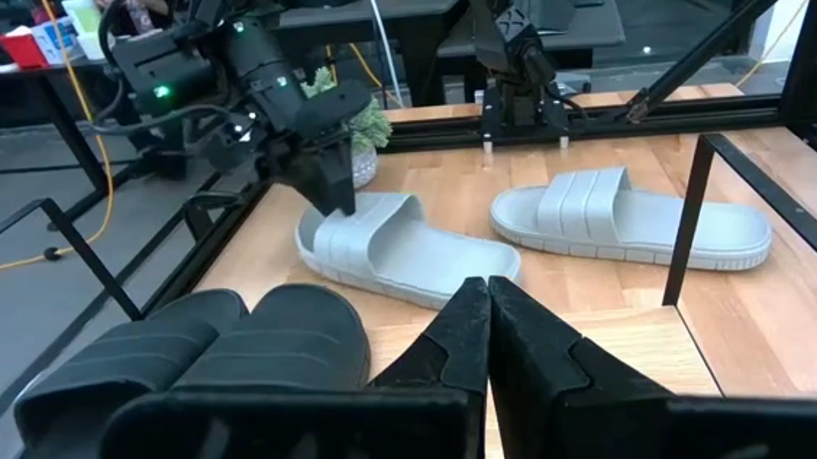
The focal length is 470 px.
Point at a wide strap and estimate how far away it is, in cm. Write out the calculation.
Position in the image: (577, 203)
Edges: (541, 198), (613, 204)
Size in pixels = sqrt((613 - 541)^2 + (204 - 198)^2) = 72 px
True size: about 6.7 cm
Distance = focal length * true size / size in pixels = 470 * 6.7 / 72 = 43.7 cm
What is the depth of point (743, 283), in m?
0.413
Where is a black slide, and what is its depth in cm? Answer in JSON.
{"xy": [145, 351], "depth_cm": 28.3}
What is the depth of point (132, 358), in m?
0.276
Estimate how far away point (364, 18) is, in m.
0.932
